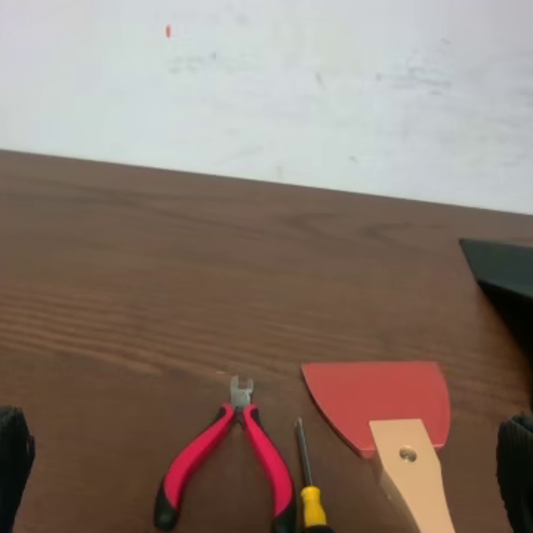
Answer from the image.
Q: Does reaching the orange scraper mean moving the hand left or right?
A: right
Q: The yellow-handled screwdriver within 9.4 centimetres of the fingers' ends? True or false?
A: false
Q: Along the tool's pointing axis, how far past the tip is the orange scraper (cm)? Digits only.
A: 16.9
